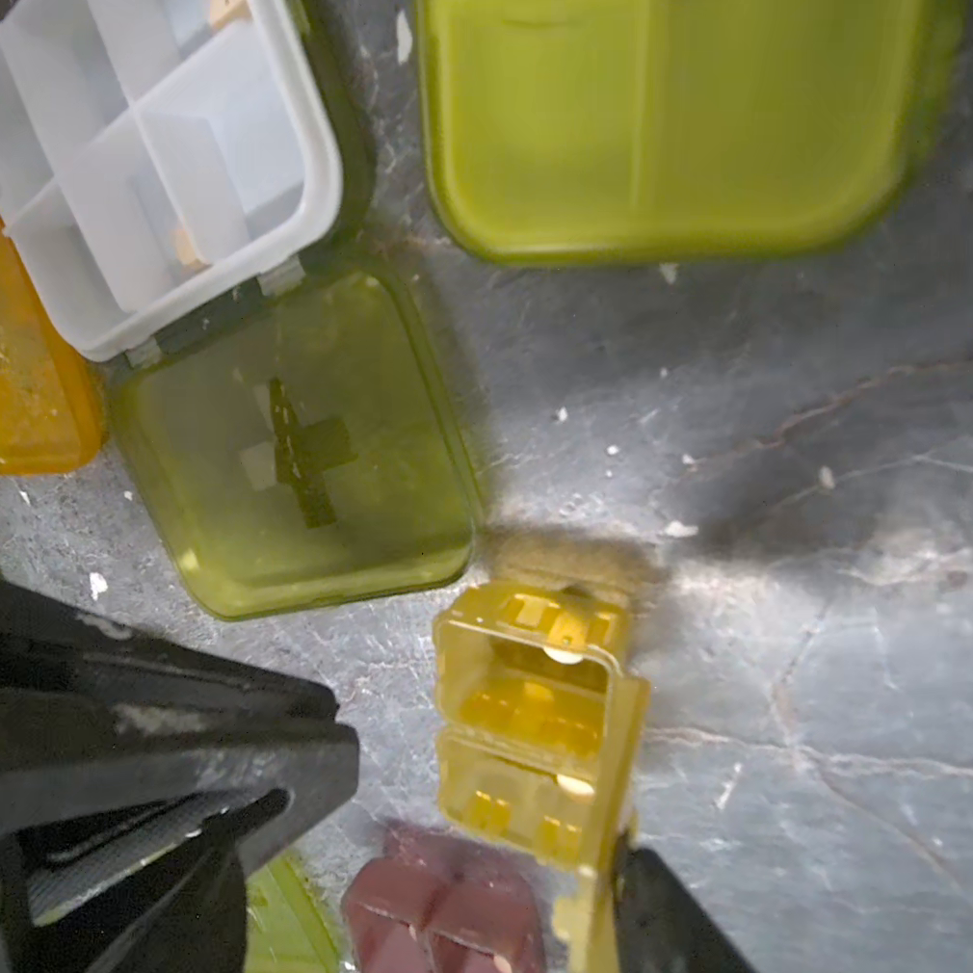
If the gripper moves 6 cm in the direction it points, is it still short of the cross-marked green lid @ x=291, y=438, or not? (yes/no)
Yes.
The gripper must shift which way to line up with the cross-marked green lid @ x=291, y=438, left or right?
Left.
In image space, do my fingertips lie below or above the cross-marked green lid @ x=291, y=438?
Below.
